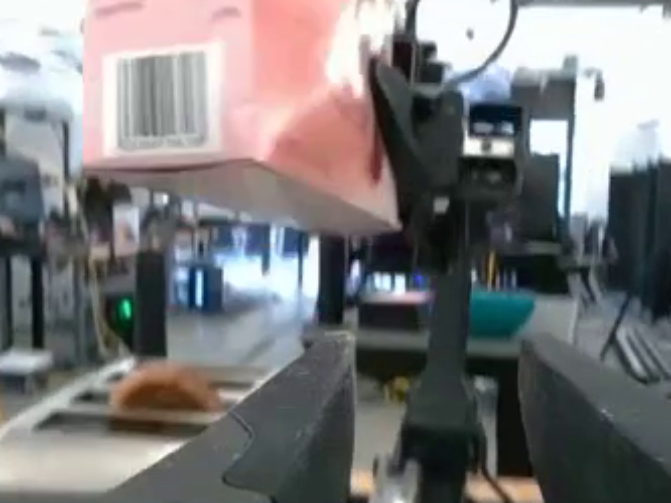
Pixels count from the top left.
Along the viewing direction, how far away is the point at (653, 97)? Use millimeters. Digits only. 4182
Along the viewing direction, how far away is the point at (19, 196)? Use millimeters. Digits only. 3891
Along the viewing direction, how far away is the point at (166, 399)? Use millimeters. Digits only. 552
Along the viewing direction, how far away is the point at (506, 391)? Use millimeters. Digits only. 1050
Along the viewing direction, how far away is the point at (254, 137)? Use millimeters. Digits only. 169
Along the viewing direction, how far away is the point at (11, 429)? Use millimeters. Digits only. 517
